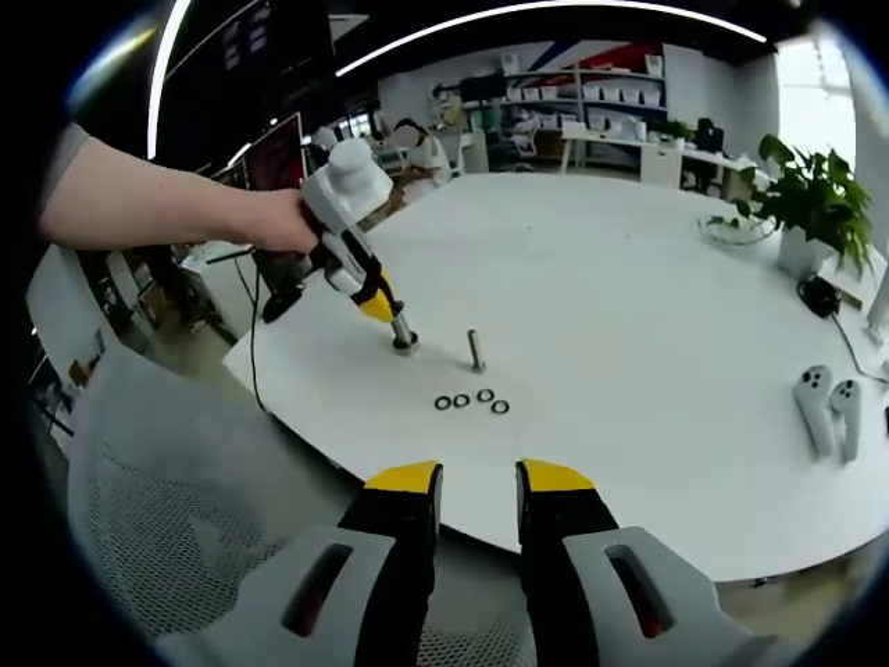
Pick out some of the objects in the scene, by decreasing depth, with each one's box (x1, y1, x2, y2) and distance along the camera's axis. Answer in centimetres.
1. office chair: [511, 115, 540, 157]; 383.1 cm
2. office chair: [433, 132, 465, 176]; 327.6 cm
3. green potted plant: [647, 118, 695, 150]; 196.1 cm
4. silver metal bolt: [392, 311, 418, 356]; 38.5 cm
5. silver metal bolt: [468, 329, 486, 374]; 34.7 cm

